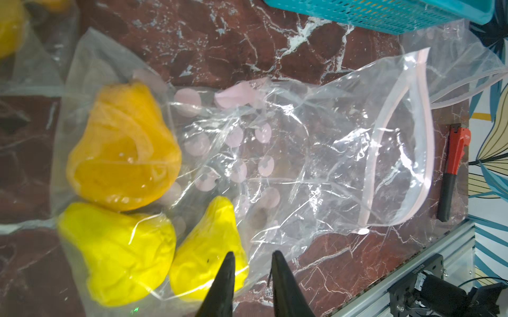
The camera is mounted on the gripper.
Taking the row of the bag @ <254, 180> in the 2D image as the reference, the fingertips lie below it.
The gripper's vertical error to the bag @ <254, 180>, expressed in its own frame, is 0.038 meters down.
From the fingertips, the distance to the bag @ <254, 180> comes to 0.133 meters.
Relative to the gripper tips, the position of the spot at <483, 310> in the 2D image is lower.
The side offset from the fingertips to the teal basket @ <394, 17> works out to 0.196 meters to the right.
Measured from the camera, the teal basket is 0.247 meters away.
